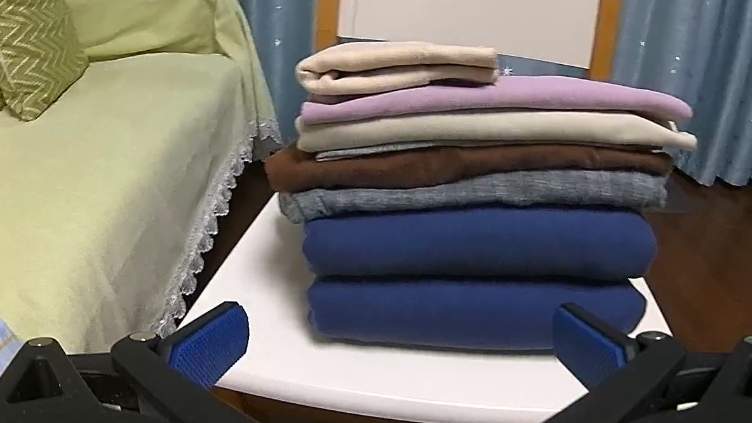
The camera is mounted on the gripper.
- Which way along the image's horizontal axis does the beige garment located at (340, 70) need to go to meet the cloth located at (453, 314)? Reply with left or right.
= right
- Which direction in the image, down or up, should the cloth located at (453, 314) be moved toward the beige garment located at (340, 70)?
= up
